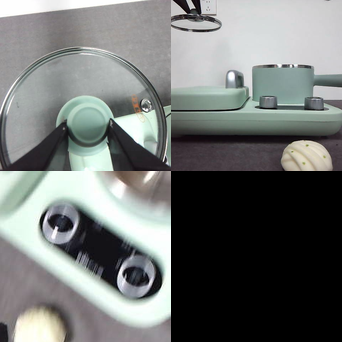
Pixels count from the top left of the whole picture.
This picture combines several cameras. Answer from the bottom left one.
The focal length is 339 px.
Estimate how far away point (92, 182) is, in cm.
33.1
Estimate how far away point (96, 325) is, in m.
0.375
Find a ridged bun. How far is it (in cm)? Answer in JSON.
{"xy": [40, 334], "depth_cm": 35.1}
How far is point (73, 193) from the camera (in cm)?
33.2
